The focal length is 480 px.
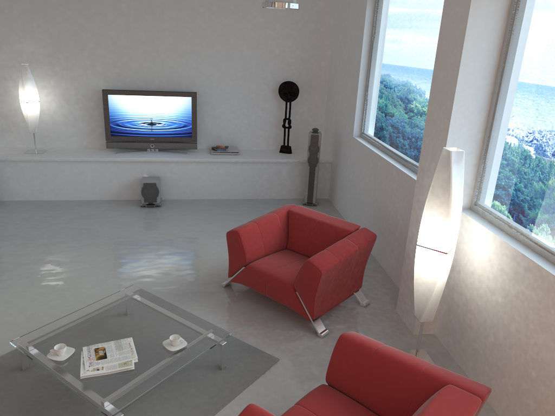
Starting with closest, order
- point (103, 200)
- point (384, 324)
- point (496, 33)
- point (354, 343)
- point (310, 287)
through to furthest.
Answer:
point (354, 343) < point (496, 33) < point (310, 287) < point (384, 324) < point (103, 200)

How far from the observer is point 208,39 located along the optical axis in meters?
7.19

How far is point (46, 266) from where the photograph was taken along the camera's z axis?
5.15 m

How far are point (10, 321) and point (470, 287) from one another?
12.7 ft

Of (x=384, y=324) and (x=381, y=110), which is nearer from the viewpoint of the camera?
(x=384, y=324)

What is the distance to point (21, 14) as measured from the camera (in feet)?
21.9

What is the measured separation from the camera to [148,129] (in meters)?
7.27

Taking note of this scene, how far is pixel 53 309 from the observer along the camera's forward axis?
4394 mm

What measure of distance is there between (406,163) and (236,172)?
118 inches

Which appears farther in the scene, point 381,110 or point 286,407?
point 381,110

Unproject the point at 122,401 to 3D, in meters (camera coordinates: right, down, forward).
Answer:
(-0.96, 1.20, 2.97)

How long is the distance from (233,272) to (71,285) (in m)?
1.64

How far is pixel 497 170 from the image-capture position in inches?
142

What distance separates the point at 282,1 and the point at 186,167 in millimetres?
3207

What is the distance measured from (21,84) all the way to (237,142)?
10.5 ft

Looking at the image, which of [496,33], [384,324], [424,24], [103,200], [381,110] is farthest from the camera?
[103,200]

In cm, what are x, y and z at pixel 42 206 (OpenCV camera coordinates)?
(-334, -3, 681)

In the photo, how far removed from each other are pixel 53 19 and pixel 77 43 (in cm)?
42

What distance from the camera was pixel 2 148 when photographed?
715 cm

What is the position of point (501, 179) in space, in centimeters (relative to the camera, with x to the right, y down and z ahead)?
(166, -21, 356)

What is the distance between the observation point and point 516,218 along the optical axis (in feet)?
11.2

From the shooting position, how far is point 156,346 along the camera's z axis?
11.5 feet

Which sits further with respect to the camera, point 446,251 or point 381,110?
point 381,110
